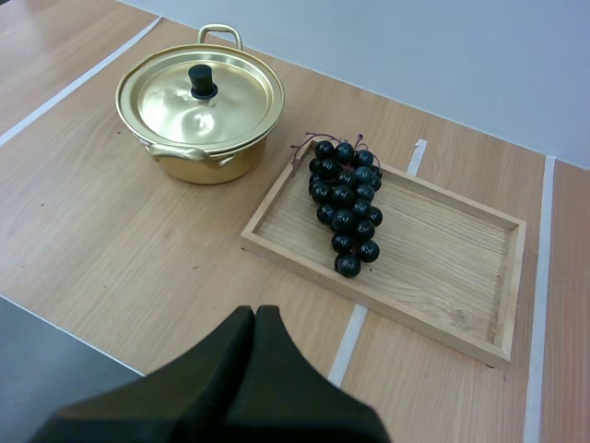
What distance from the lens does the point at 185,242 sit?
35.9cm

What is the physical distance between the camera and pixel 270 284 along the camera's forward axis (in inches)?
13.50

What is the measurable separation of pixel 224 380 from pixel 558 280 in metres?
0.42

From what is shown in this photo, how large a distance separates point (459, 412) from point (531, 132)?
0.36 m

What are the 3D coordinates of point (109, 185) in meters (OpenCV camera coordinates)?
(-0.205, -0.043, 0.387)

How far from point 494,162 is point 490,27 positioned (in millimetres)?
159

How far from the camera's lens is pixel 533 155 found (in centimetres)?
46.9

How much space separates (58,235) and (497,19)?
1.668ft

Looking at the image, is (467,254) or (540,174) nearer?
(467,254)

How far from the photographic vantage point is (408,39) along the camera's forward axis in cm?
43.5

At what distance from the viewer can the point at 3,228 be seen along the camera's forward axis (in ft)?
1.15

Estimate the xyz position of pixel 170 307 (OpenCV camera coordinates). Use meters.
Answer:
(-0.115, 0.075, 0.323)

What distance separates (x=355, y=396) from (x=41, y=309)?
28.2cm

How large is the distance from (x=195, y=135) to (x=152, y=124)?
0.05 m

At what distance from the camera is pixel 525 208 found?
420mm

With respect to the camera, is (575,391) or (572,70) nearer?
(575,391)

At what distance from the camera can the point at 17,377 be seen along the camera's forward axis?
0.28 m

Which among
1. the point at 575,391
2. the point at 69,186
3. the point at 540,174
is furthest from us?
the point at 540,174

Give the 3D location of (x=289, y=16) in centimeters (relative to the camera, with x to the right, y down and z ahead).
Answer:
(-1.0, -28.1, 47.7)

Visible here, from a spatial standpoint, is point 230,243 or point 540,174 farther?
point 540,174

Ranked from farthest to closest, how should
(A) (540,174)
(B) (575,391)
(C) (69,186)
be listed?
(A) (540,174) > (C) (69,186) > (B) (575,391)

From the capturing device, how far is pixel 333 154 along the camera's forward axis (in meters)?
0.38

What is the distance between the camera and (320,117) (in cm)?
47.5
